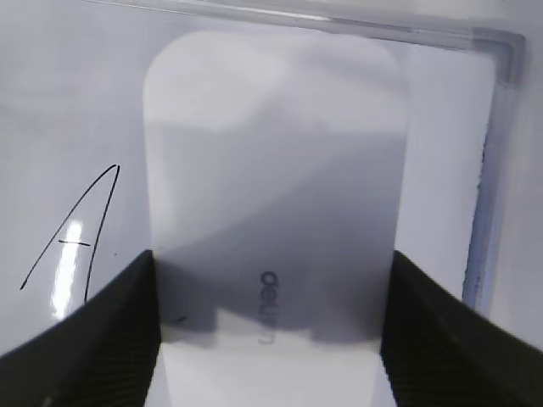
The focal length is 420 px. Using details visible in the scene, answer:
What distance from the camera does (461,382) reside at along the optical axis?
68mm

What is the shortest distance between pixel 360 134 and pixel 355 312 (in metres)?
0.05

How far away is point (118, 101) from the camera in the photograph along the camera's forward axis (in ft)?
1.27

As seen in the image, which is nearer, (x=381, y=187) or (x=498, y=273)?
(x=381, y=187)

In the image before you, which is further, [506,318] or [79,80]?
[79,80]

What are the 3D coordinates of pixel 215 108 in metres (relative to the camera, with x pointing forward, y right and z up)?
(0.093, -0.013, 0.018)

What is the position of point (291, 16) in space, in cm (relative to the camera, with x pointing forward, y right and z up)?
(37.6, 1.6, 15.5)

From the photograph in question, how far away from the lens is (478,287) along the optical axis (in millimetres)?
345

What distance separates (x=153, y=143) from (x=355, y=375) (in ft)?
0.27

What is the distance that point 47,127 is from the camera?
0.39 meters

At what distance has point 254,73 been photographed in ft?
0.30

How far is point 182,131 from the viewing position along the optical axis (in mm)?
95

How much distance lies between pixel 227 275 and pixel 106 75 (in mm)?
344

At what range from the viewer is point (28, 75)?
0.40 meters

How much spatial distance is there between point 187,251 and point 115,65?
0.34 metres

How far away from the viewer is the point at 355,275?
104 millimetres

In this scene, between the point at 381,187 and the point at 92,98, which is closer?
the point at 381,187

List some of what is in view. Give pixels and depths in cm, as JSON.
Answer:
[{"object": "eraser", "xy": [271, 170], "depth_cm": 9.6}]
